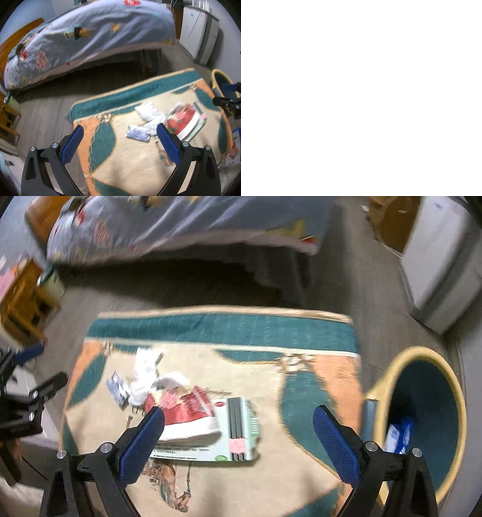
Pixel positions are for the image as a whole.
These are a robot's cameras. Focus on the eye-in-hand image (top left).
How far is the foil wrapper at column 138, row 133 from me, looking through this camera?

It's roughly 0.209 m from the lens.

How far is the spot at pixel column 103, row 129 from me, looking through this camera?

It's roughly 0.234 m from the lens.

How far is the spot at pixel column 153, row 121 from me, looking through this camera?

It's roughly 0.217 m from the lens.

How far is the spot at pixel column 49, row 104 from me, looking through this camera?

It's roughly 0.605 m from the lens.

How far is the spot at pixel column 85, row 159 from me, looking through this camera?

It's roughly 0.191 m from the lens.

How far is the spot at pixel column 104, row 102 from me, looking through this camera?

It's roughly 0.266 m from the lens.

